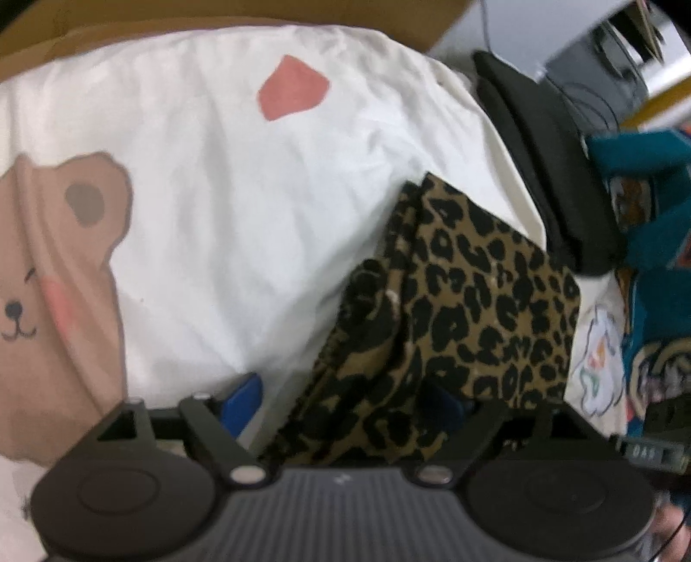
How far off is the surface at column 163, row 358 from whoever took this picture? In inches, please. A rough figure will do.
5in.
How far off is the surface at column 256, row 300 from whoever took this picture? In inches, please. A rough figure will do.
6in.
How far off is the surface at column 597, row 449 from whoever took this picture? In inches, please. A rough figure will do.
2in.
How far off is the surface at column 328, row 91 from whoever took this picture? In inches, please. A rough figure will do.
9in.
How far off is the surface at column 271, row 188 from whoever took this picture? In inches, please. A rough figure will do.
7in.
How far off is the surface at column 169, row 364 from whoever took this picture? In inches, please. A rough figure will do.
5in.
